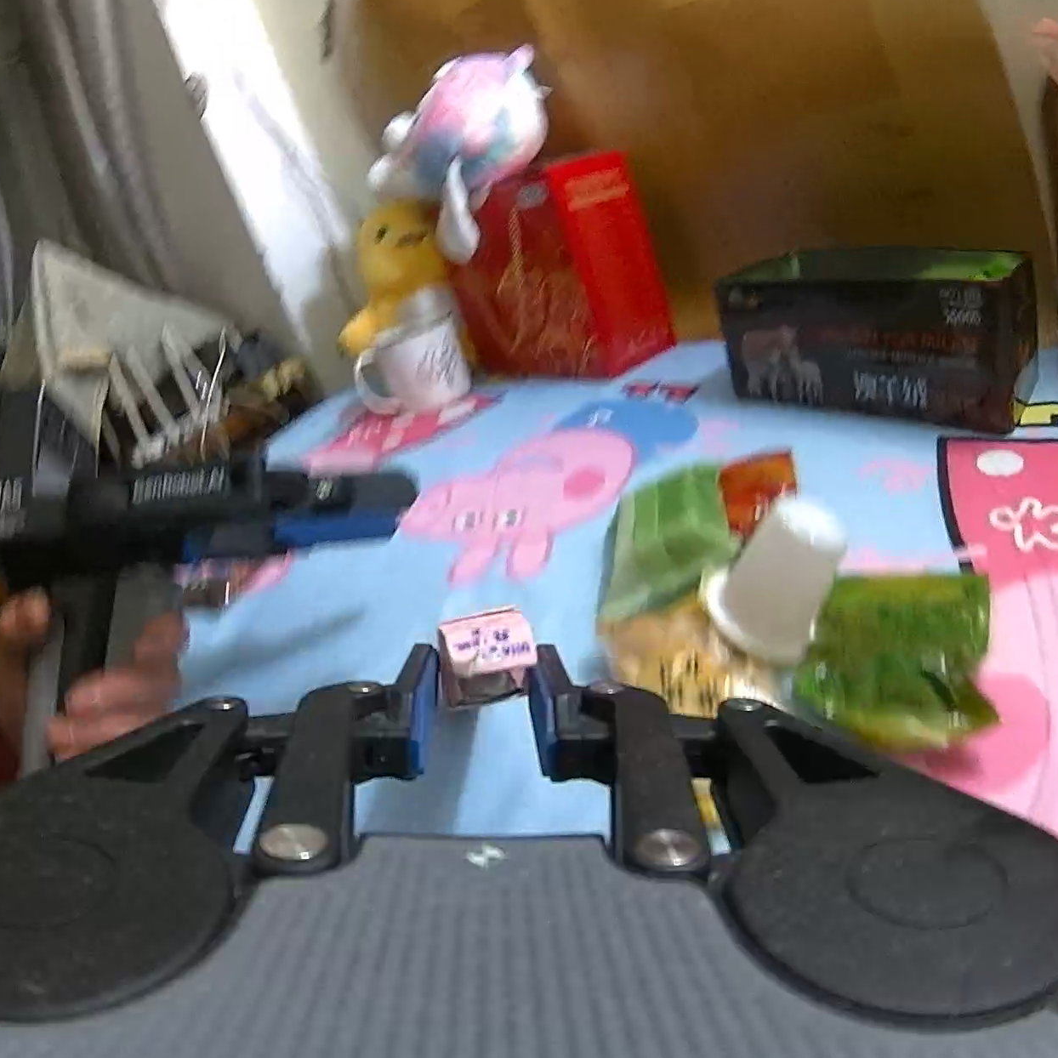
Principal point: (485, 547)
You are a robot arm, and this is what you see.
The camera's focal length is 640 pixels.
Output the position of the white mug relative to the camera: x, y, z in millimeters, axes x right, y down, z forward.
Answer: (-61, -147, 616)
